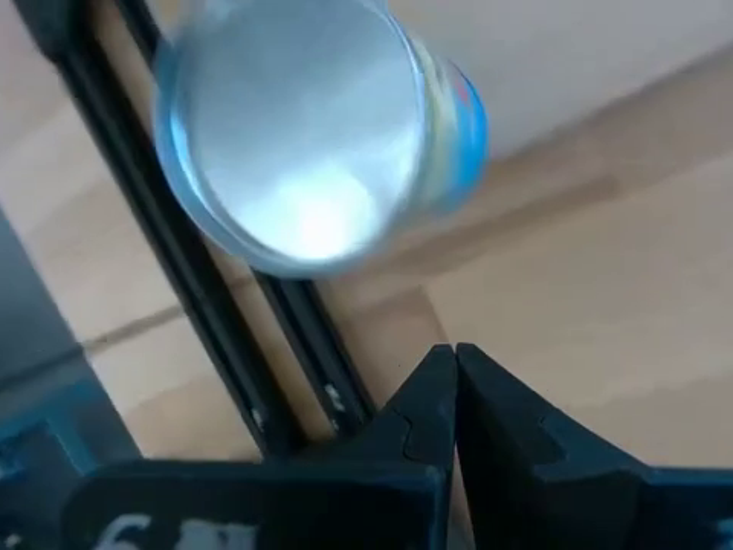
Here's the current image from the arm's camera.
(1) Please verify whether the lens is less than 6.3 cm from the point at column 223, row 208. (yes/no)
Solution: no
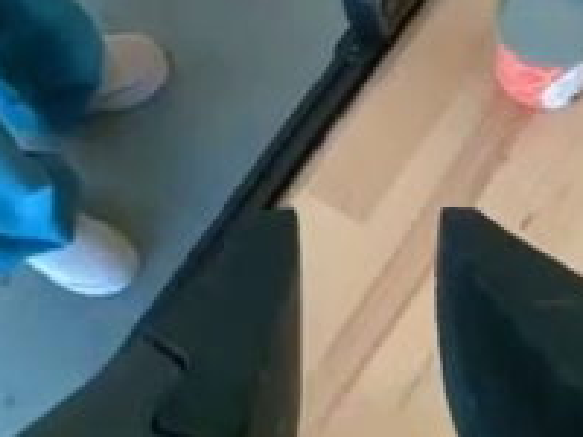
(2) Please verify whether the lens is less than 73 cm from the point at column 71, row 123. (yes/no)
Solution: no
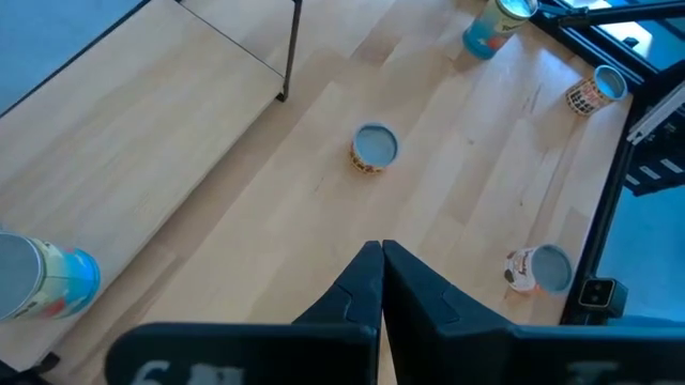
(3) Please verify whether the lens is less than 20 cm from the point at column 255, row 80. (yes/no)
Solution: no
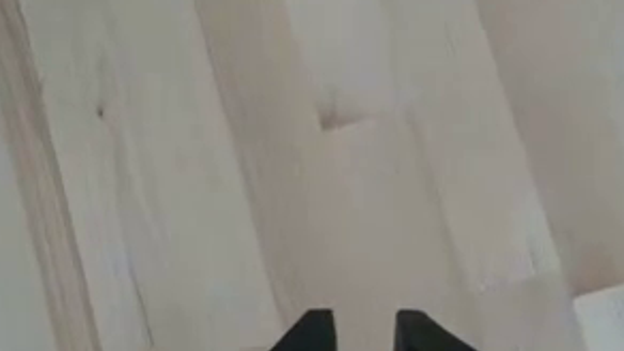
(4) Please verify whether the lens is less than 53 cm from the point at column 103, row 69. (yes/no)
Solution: yes
